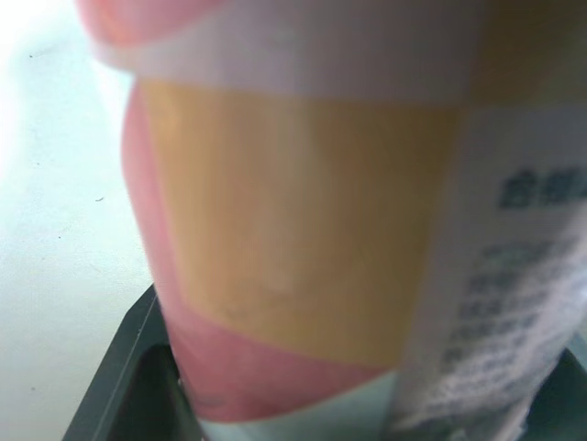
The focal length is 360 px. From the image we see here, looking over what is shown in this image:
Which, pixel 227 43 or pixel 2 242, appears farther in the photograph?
pixel 2 242

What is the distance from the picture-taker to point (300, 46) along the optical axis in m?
0.05

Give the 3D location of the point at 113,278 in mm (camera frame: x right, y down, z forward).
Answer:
(-58, 19, 115)

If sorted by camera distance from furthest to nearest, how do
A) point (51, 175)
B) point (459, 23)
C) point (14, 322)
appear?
point (51, 175) → point (14, 322) → point (459, 23)

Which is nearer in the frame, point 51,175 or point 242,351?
point 242,351

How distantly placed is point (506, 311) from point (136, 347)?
0.06m

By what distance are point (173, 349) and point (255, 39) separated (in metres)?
0.06

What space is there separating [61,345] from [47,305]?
1.4 centimetres

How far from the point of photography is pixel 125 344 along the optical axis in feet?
0.21

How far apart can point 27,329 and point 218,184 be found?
94mm

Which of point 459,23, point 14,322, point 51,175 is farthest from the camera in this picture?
point 51,175

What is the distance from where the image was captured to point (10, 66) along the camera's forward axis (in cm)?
15.1

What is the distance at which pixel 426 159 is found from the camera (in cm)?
4.8

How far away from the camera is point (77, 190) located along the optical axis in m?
0.13

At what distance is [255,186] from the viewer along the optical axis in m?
0.05

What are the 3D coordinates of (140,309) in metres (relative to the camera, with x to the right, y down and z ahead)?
(-0.032, 0.018, 0.074)

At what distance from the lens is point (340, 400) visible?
6.0 centimetres

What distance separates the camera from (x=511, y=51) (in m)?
0.04

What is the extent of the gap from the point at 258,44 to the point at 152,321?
5.3cm

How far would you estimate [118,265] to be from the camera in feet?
0.38

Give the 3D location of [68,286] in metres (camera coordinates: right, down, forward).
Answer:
(-0.072, 0.021, 0.113)

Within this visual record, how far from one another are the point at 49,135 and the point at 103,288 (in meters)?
0.07

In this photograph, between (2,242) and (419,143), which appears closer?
(419,143)
